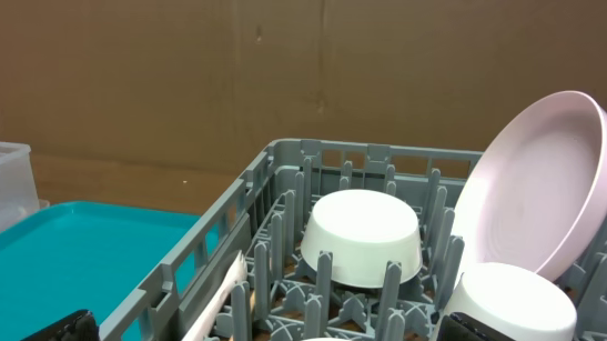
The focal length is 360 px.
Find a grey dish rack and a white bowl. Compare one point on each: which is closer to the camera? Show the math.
Grey dish rack: at (307, 307), depth ≈ 23.2 cm
White bowl: at (364, 227), depth ≈ 31.7 cm
Compare the depths: 23.2 < 31.7
Closer: grey dish rack
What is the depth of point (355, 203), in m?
0.353
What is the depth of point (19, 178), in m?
0.496
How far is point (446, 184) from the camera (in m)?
0.475
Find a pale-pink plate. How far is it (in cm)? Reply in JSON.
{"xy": [536, 196], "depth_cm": 30.1}
